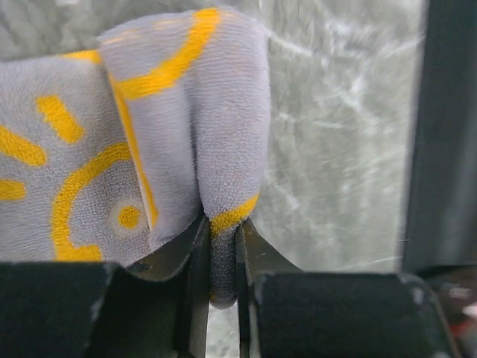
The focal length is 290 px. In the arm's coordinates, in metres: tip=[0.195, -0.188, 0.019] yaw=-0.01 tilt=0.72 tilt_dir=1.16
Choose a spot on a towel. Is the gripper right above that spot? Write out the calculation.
Towel: at (130, 136)
Going straight down, the gripper lands at: (217, 205)
Offset right in the picture: about -0.042 m
Offset up in the picture: about 0.042 m
Picture right, in the arm's axes = (cos(yaw), sin(yaw)) = (cos(-0.01), sin(-0.01)) = (1.000, -0.010)
Picture up, in the arm's axes = (-sin(yaw), cos(yaw)) = (0.010, 1.000)
Move = offset right * picture right + offset up * picture up = -0.042 * (1.000, -0.010) + 0.042 * (0.010, 1.000) = (-0.042, 0.042) m
Target = tip + move = (0.195, -0.188) + (-0.042, 0.042) = (0.153, -0.146) m
Length of the move = sqrt((-0.042)^2 + 0.042^2) = 0.059 m
Lined up (within 0.02 m)? 0.059 >= 0.02, so no
